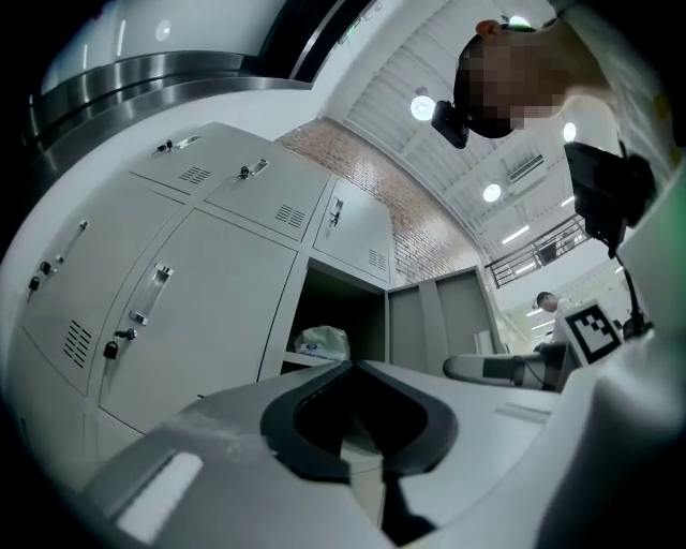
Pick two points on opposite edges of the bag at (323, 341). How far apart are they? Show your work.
True span: about 13.6 cm
Endpoints: (298, 336), (350, 347)
Span in pixels = sqrt((350 - 298)^2 + (347 - 336)^2) = 53 px
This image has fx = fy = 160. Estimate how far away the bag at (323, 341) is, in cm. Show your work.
Depth = focal length * true span / span in pixels = 160 * 13.6 / 53 = 41.1 cm
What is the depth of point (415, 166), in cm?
338.0
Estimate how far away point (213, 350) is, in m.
0.197
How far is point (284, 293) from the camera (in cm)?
30.4
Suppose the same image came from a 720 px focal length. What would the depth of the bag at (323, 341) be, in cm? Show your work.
Depth = focal length * true span / span in pixels = 720 * 13.6 / 53 = 184.8 cm
